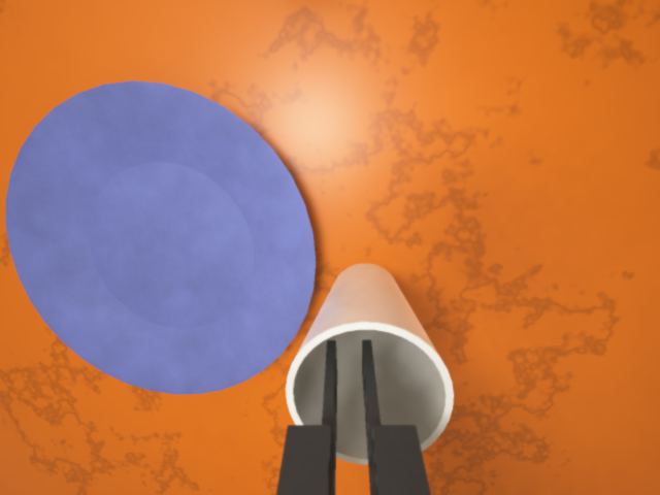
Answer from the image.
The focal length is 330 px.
Query: Which has the larger depth value, the cup near <394, 360> or the plate near <160, 237>?
Result: The plate.
Query: Depth estimate for the point at <468, 131>, please.
Result: 20.9 cm from the camera.
Query: Which of the two, the point at <543, 45> or the point at <488, 314>, is further from the camera?
Result: Probably the point at <488, 314>.
Query: From this vantage point, how far off is the point at <341, 20>?
Result: That's 20.0 cm.
Query: distance from camera to the point at <66, 265>?
Result: It's about 24.9 cm away.
Query: please estimate depth for the point at <312, 144>
Result: It's roughly 22.0 cm from the lens.
